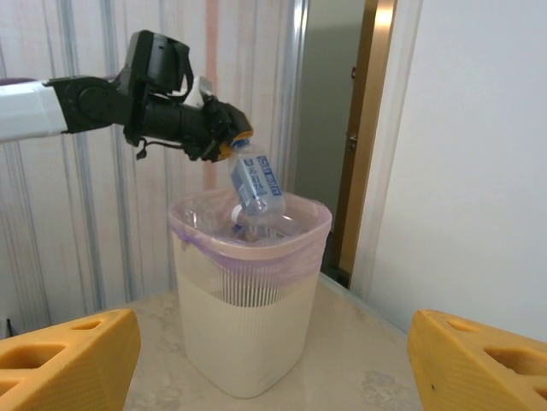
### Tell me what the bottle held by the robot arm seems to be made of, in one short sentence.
It seems to be made of clear plastic.

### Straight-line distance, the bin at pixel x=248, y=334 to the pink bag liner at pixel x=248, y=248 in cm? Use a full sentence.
A straight line from the bin at pixel x=248, y=334 to the pink bag liner at pixel x=248, y=248 would be 15.9 centimetres long.

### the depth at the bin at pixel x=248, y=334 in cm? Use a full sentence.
The camera is separated from the bin at pixel x=248, y=334 by 52.7 centimetres.

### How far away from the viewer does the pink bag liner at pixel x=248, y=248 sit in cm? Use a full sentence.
In this image, the depth of the pink bag liner at pixel x=248, y=248 is roughly 45.9 centimetres.

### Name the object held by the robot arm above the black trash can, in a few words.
The trash can is white, not black; a bottle.

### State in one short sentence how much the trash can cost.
I can't tell the trash can's price from the photo.

